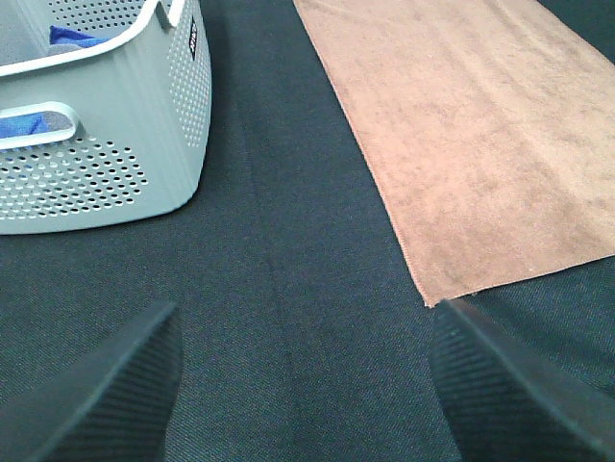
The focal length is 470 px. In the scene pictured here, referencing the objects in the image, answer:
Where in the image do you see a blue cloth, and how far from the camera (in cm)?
(78, 38), 63.1 cm

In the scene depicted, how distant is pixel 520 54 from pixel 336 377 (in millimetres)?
473

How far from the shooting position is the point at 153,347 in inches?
3.89

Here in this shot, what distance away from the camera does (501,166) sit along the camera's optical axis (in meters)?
0.48

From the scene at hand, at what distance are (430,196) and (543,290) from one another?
0.13 meters

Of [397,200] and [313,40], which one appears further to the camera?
[313,40]

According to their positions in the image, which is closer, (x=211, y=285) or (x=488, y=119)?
(x=211, y=285)

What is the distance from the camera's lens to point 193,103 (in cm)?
47.0

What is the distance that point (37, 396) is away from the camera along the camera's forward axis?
7.6 cm

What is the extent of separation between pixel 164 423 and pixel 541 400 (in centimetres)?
7.9

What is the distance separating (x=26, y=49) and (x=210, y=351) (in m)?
0.47

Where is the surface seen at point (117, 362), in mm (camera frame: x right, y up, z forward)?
(-34, -27, 86)

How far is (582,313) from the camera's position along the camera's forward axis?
37.6 centimetres

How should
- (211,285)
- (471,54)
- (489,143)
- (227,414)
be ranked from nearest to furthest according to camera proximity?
1. (227,414)
2. (211,285)
3. (489,143)
4. (471,54)

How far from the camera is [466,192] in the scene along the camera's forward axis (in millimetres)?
467

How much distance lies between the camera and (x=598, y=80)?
55.8cm

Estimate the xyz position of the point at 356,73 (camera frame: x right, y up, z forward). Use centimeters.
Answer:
(6.4, 17.4, 60.9)

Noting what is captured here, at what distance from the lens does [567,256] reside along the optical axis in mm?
409
